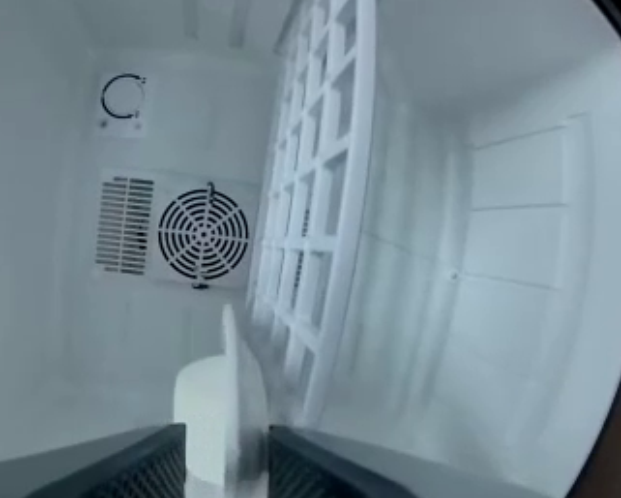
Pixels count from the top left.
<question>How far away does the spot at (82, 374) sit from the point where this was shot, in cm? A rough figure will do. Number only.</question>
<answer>20</answer>
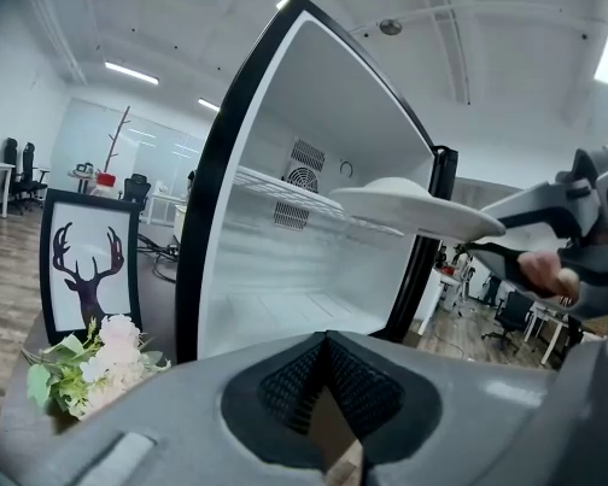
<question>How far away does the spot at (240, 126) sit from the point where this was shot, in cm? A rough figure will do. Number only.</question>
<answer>13</answer>
